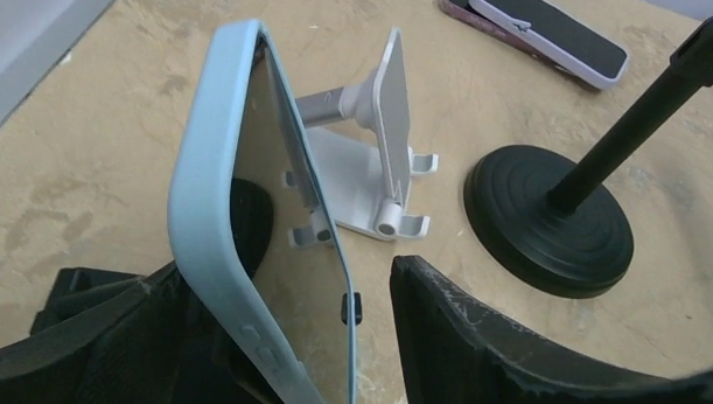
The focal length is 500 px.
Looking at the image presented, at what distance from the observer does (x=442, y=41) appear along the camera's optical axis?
17.44 inches

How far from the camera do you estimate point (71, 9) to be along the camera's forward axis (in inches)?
13.54

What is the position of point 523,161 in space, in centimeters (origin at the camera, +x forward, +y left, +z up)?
(34.4, -11.2, 2.8)

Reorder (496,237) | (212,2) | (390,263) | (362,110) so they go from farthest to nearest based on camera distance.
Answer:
1. (212,2)
2. (496,237)
3. (390,263)
4. (362,110)

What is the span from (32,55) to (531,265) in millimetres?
339

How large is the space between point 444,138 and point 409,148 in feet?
0.185

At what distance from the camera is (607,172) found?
293mm

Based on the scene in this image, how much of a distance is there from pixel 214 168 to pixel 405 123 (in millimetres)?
207

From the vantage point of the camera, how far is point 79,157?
0.264 metres

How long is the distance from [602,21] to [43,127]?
1.848 feet

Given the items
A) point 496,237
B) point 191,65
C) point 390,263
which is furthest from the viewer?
point 191,65

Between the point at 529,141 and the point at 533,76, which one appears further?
the point at 533,76

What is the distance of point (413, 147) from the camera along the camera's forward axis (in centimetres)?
34.7

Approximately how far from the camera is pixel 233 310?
0.093 m

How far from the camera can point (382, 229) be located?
0.279 metres

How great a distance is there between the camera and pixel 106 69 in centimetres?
30.8

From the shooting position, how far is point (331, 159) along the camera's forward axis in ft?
1.006

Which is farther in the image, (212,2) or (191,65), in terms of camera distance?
(212,2)

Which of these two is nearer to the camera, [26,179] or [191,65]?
[26,179]

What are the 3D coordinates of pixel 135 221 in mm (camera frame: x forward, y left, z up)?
(252, 114, -10)

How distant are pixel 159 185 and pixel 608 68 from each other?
39.3 cm

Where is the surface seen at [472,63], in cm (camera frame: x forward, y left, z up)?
(43.5, -9.9, 12.0)

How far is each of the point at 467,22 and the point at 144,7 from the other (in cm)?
28.9
